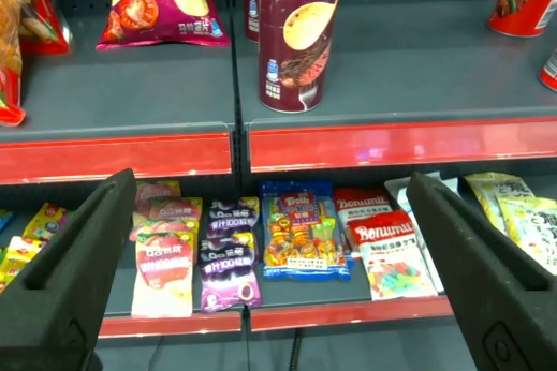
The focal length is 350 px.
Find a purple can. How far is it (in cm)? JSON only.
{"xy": [296, 20], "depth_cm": 28.7}
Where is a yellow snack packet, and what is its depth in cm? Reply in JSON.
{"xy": [540, 232], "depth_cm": 72.6}
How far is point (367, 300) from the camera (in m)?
0.653
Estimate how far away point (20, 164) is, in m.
0.342
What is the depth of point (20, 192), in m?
0.847
